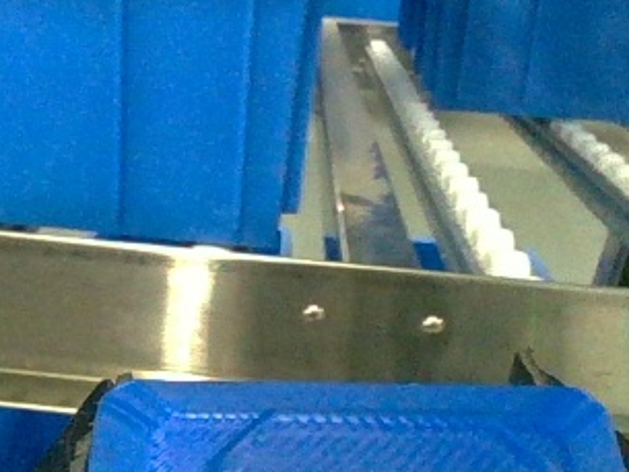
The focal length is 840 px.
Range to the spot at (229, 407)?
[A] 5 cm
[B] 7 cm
[B]
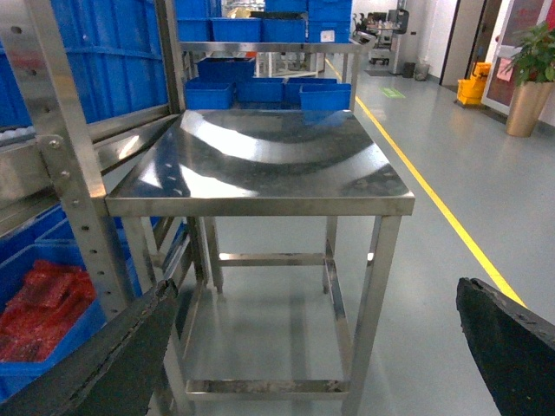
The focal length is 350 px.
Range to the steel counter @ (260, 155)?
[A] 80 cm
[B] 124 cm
[A]
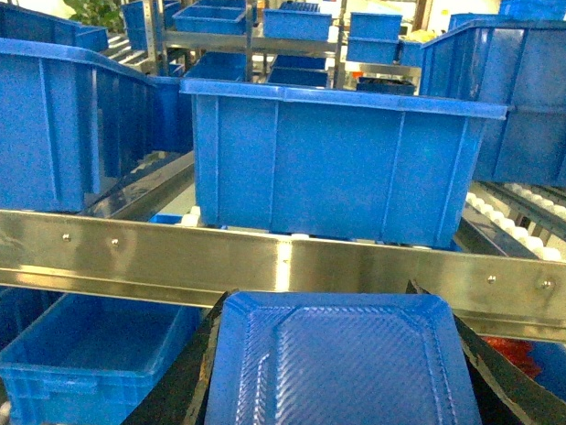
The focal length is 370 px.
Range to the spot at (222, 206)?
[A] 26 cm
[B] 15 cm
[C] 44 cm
[C]
